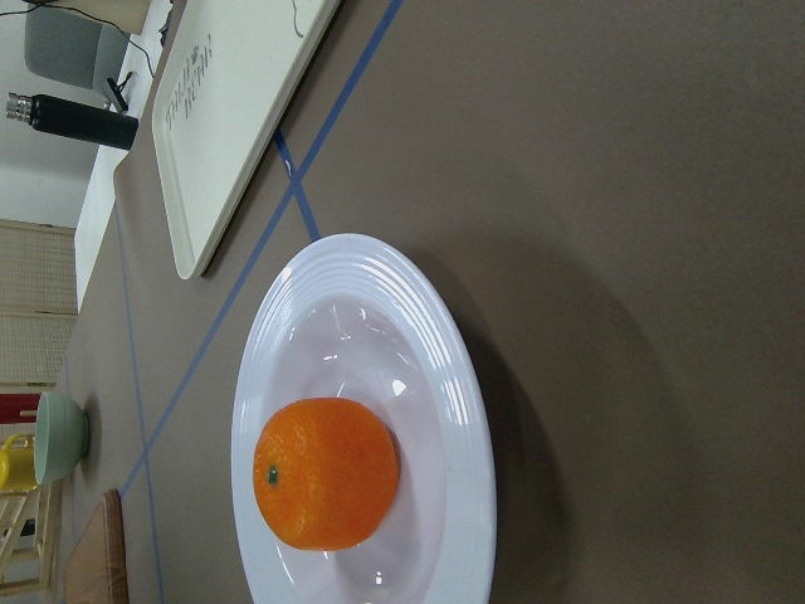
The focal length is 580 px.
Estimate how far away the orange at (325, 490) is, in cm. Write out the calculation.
Real size ≈ 6.8 cm
Opposite edges: (325, 398), (325, 549)
Apparent size = 549 - 398 = 151 px
Distance from the camera = focal length * real size / apparent size = 580 * 6.8 / 151 = 26.1 cm
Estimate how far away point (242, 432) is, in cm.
36.0
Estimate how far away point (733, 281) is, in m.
0.17
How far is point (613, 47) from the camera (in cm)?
21.3
